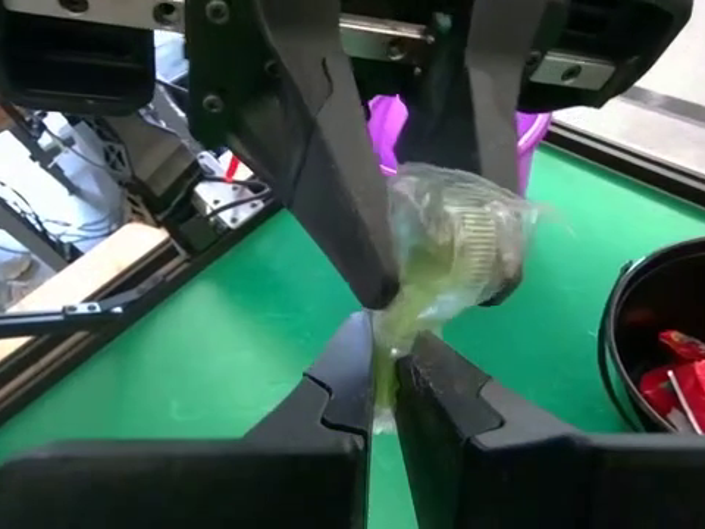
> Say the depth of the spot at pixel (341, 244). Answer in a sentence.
The depth of the spot at pixel (341, 244) is 94 millimeters.
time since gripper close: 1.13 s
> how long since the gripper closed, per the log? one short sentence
The gripper closed 1.13 s ago.
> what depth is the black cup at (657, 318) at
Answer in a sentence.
From the lens, the black cup at (657, 318) is about 326 millimeters away.
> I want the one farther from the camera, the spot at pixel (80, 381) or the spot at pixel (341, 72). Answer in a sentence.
In this photo, of the spot at pixel (80, 381) and the spot at pixel (341, 72), the more distant one is the spot at pixel (80, 381).
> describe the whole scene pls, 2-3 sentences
Two black robot grippers meet over a green work surface, with a crinkly clear and greenish plastic item between their fingers. A black bucket holding red items sits on the right, and something purple is partly hidden behind the upper gripper. Metal framing and cables are visible on the left.
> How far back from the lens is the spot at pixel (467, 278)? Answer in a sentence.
The z-distance from the camera to the spot at pixel (467, 278) is 90 millimeters.
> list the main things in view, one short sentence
Two black grippers, a crinkly clear plastic item with green on it, a black bucket with red items inside, a purple container and a green work surface.
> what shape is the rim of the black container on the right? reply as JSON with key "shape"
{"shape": "round"}
